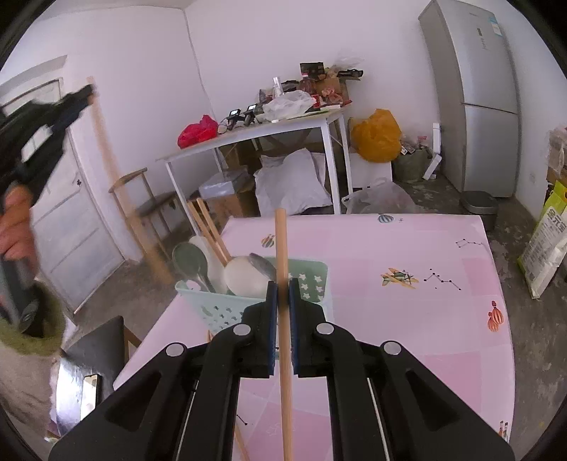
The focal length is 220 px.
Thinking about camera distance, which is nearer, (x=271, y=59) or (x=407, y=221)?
(x=407, y=221)

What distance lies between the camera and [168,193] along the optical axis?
5.216ft

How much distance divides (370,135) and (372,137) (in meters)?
0.024

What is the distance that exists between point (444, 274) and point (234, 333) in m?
0.378

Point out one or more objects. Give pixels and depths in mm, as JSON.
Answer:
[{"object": "chopstick", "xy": [284, 354], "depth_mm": 115}]

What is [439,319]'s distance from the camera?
0.783ft

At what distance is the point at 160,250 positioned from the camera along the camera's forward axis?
1.670 m

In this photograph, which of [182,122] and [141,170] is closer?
[141,170]

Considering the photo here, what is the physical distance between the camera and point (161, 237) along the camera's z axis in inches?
72.20

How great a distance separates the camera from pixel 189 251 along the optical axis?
0.840 ft

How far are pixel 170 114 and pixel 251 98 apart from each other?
0.866 m

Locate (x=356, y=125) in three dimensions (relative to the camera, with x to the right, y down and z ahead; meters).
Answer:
(0.583, -0.845, 1.474)

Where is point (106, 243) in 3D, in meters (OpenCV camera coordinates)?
(-1.583, 0.079, 1.491)

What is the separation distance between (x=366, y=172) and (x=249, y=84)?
60.66 inches

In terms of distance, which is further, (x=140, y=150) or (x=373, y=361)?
(x=140, y=150)

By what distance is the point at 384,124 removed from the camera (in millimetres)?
1400

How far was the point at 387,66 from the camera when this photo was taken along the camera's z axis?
1328 mm

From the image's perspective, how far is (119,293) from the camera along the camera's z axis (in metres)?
1.268
